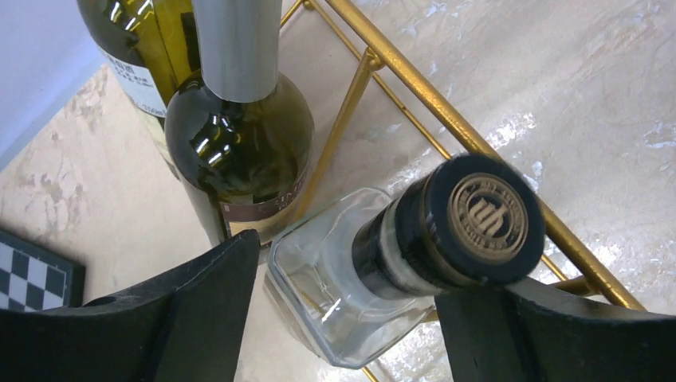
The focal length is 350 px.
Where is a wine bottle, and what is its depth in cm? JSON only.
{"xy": [240, 125], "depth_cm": 14.7}
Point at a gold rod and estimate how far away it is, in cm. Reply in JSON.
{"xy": [580, 256], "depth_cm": 8.4}
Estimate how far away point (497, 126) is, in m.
0.277
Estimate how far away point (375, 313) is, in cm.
13.2
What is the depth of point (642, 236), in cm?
25.0
